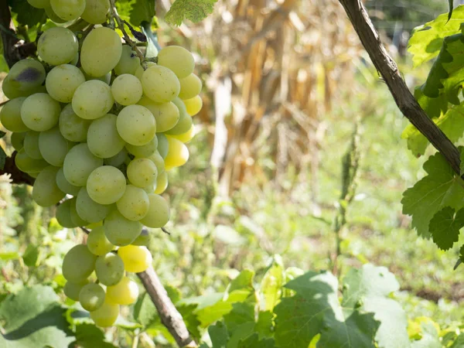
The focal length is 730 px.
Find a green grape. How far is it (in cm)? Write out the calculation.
Position in the image: (100, 51)
Edges: (90, 75), (110, 29)
Apparent size = √((110 − 90)² + (75 − 29)²) = 50 px
Actual size ≈ 2.5 cm
Distance from the camera = focal length × actual size ÷ apparent size = 730 × 2.5 ÷ 50 = 36.5 cm
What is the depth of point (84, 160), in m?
0.363
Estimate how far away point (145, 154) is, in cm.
37.1
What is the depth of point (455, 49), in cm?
38.5
